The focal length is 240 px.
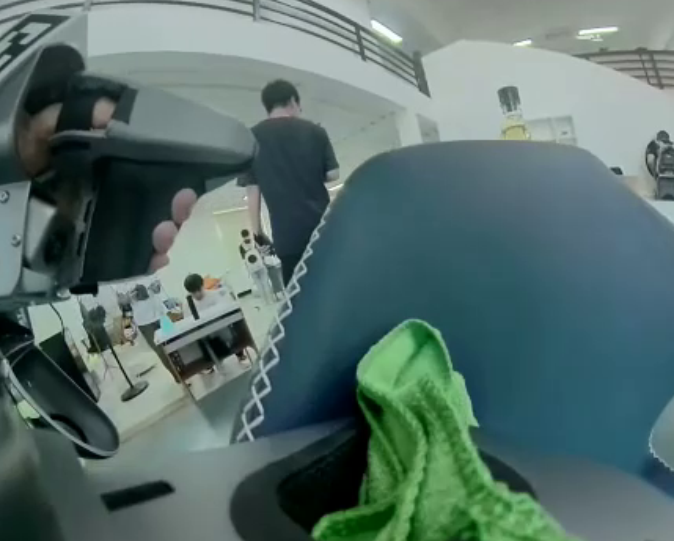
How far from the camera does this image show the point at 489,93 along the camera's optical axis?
2.408 metres

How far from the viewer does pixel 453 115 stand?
2894mm

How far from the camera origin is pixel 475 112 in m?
2.638

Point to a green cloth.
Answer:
(413,452)

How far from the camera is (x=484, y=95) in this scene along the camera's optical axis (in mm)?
2462

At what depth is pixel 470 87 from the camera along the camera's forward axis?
2572 mm

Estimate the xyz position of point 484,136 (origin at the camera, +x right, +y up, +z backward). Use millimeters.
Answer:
(1896, 1905, -2625)

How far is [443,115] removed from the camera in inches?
118.56

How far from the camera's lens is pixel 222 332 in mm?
1603

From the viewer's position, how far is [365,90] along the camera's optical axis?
2.252m

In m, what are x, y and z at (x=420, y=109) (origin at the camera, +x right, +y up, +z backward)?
(1.051, 2.286, -2.874)
